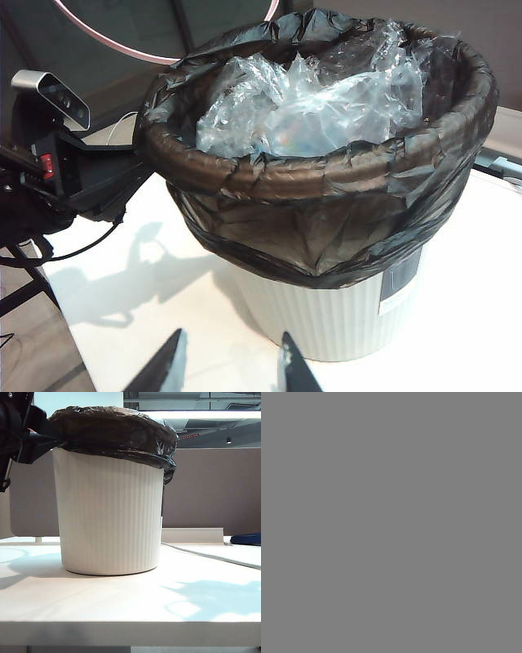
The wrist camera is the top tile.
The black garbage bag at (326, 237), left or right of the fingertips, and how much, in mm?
42 millimetres right.

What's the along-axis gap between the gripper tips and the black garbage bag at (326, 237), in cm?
10.7 centimetres.

